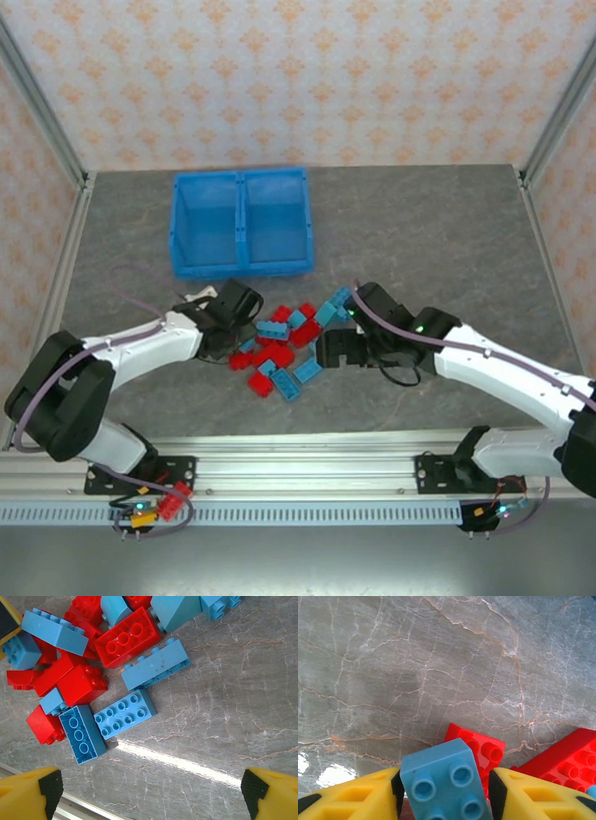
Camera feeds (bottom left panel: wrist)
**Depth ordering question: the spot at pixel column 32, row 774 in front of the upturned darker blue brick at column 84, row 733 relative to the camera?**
yes

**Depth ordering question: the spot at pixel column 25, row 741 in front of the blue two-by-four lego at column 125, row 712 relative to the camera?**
no

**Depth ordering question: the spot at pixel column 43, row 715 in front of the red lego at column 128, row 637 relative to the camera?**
no

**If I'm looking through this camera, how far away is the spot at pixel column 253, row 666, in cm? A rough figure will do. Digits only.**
17

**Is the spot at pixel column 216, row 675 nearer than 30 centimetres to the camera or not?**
yes

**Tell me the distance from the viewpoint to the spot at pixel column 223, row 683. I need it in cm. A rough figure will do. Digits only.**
18

